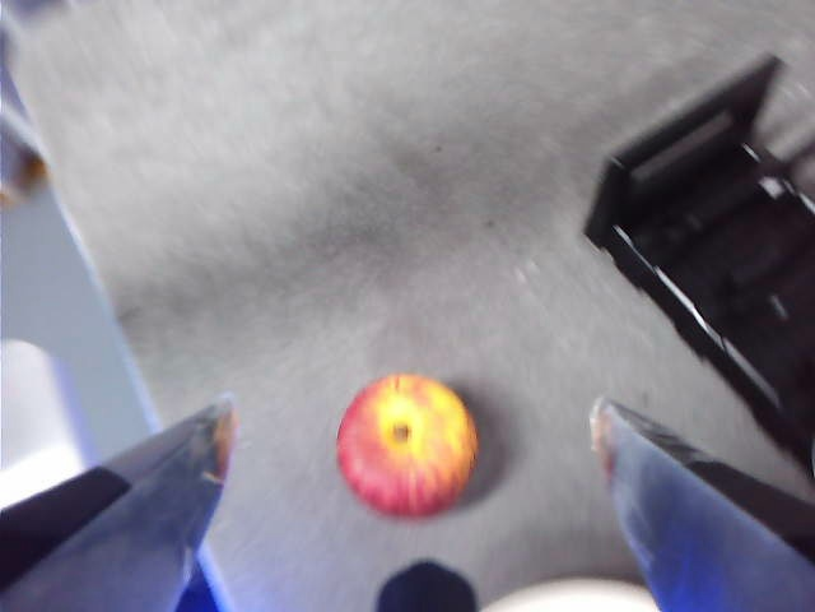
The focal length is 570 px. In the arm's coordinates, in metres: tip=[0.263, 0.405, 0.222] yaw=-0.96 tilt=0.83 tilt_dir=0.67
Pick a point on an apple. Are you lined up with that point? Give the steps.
Apple: at (408, 444)
Spot straight below the gripper: (434, 501)
Offset right in the picture ≈ -0.012 m
Offset up in the picture ≈ 0.024 m
Picture right, in the arm's axes = (cos(yaw), sin(yaw)) = (cos(-0.96), sin(-0.96)) = (0.574, -0.819)
Picture up, in the arm's axes = (-sin(yaw), cos(yaw)) = (0.819, 0.574)
Move = offset right · picture right + offset up · picture up = -0.012 · (0.574, -0.819) + 0.024 · (0.819, 0.574) = (0.013, 0.024) m
Goal = tip + move = (0.263, 0.405) + (0.013, 0.024) = (0.276, 0.429) m
Distance to move = √(0.013² + 0.024²) = 0.027 m
Lined up (within 0.02 m)? 0.027 ≥ 0.02, so no
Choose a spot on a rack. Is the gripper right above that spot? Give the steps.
Rack: at (715, 242)
Spot straight below the gripper: (434, 501)
Offset right in the picture ≈ 0.165 m
Offset up in the picture ≈ 0.149 m
Picture right, in the arm's axes = (cos(yaw), sin(yaw)) = (cos(-0.96), sin(-0.96)) = (0.574, -0.819)
Picture up, in the arm's axes = (-sin(yaw), cos(yaw)) = (0.819, 0.574)
Move = offset right · picture right + offset up · picture up = 0.165 · (0.574, -0.819) + 0.149 · (0.819, 0.574) = (0.217, -0.050) m
Goal = tip + move = (0.263, 0.405) + (0.217, -0.050) = (0.480, 0.355) m
Distance to move = √(0.217² + (-0.050)²) = 0.223 m
Lined up (within 0.02 m)? 0.223 ≥ 0.02, so no
